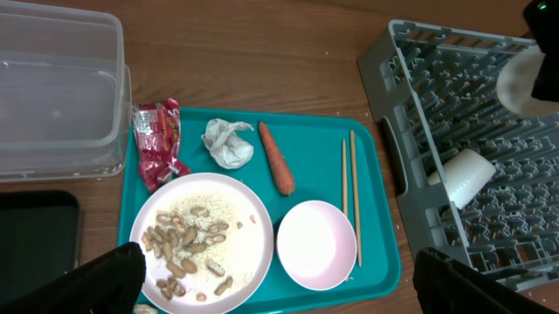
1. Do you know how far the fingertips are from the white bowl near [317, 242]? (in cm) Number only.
35.4
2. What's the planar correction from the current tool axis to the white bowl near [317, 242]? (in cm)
right 5.7 and down 23.4
